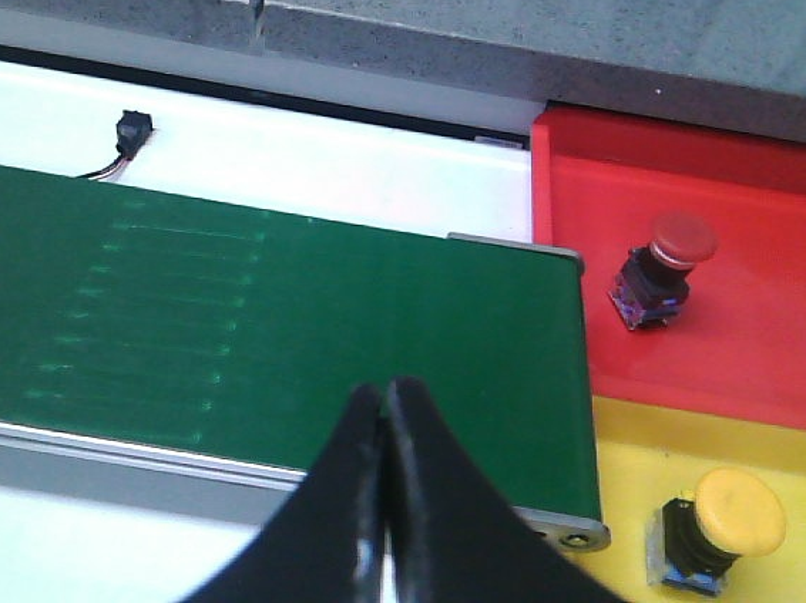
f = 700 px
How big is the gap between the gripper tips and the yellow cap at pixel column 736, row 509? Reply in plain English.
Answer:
From the fingertips, the distance to the yellow cap at pixel column 736, row 509 comes to 24.0cm.
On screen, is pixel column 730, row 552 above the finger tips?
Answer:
No.
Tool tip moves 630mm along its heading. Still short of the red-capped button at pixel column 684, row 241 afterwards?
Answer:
no
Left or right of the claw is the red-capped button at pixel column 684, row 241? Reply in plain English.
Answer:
Horizontally, the red-capped button at pixel column 684, row 241 is offset from the gripper to the right.
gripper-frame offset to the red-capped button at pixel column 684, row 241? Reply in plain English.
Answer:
In the gripper's own frame, the offset from the fingertips to the red-capped button at pixel column 684, row 241 is 16.8cm to the right, 6.3cm down and 26.6cm forward.
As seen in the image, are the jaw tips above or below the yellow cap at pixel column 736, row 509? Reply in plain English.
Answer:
The jaw tips appear above the yellow cap at pixel column 736, row 509 in the image.
